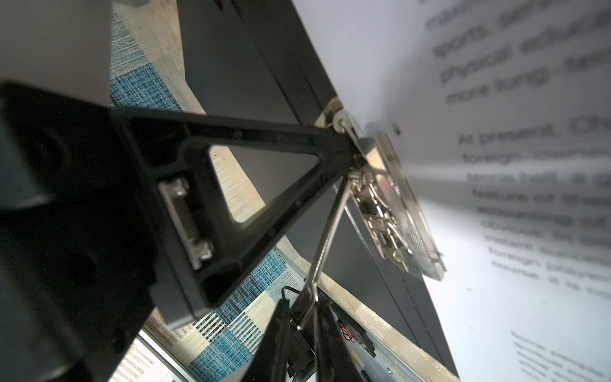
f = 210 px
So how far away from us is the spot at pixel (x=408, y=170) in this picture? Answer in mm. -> I'd estimate 84 millimetres.
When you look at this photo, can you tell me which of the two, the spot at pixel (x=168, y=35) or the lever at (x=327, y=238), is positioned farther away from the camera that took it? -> The more distant is the spot at pixel (x=168, y=35).
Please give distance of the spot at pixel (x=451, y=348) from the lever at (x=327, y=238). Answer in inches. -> Close to 4.6 inches.
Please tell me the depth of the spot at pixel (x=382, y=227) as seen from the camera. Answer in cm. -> 11.3 centimetres or so.
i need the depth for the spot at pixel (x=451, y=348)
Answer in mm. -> Its depth is about 136 millimetres.
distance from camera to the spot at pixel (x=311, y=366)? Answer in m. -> Approximately 0.364 metres.
